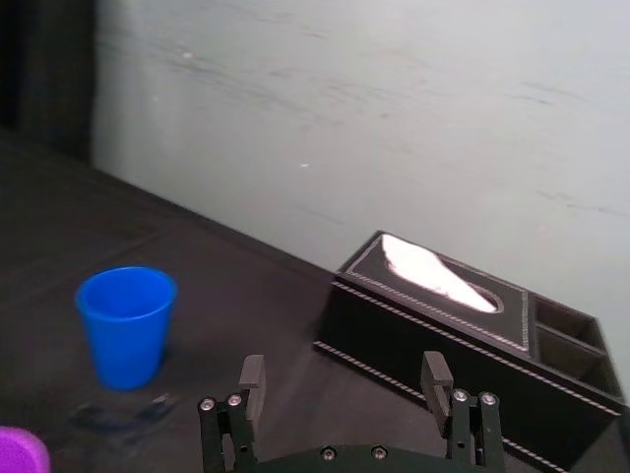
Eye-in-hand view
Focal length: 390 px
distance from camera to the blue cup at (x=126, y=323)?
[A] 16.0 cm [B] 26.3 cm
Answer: B
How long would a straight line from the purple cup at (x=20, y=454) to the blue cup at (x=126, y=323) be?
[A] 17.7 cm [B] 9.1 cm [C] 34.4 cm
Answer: B
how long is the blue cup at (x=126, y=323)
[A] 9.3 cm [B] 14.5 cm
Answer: A
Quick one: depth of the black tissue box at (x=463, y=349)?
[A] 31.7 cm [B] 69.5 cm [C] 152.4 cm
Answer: A
